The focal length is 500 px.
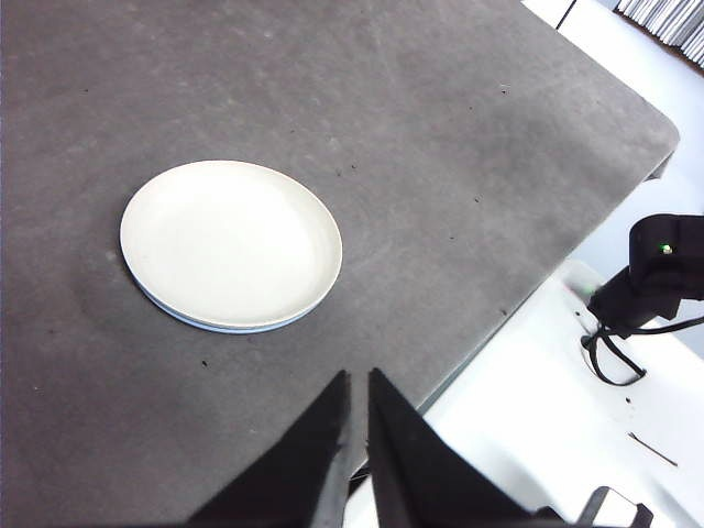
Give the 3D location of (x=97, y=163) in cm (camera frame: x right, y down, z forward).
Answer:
(-26.9, -10.4, 51.4)

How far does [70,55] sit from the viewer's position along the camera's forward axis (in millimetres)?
585

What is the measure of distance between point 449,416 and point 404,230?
214 millimetres

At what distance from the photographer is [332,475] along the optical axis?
0.297 feet

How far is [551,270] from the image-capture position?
612 millimetres

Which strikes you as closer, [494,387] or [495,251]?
[494,387]

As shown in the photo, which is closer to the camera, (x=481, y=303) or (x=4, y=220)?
(x=4, y=220)

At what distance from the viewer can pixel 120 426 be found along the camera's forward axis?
0.39 meters

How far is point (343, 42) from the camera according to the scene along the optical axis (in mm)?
754

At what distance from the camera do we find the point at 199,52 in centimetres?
65.1

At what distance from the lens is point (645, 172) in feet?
2.58

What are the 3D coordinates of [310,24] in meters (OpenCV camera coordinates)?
(-0.074, -0.361, 0.754)

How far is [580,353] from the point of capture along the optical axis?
1.795ft

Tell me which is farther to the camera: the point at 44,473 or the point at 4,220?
the point at 4,220

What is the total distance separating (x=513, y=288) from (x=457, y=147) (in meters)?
0.23

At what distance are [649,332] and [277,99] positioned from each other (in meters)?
0.52

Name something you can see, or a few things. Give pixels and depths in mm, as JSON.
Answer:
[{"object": "thin blue crescent", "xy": [193, 319], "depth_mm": 439}]

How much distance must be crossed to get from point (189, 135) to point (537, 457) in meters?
0.50
